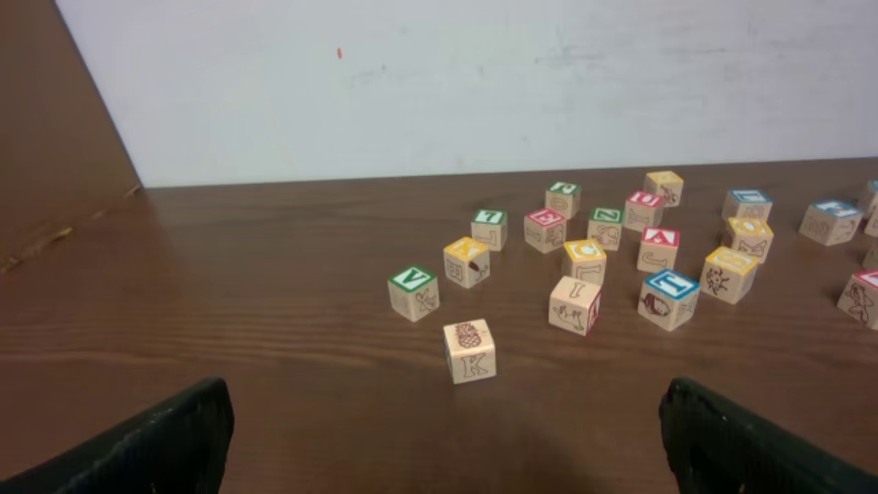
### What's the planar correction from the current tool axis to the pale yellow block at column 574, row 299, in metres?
It's 0.096 m to the right and 0.105 m down in the gripper's frame.

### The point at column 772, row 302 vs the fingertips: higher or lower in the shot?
In the shot, the point at column 772, row 302 appears higher than the fingertips.

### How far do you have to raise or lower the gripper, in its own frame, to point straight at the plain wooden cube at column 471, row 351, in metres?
Move 0.117 m down.

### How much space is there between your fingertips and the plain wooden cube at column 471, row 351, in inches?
Around 7.9 in, I'd say.

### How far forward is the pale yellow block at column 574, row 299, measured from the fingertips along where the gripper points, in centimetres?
Estimated 20.5 cm.

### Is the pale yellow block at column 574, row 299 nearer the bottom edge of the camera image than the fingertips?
No.

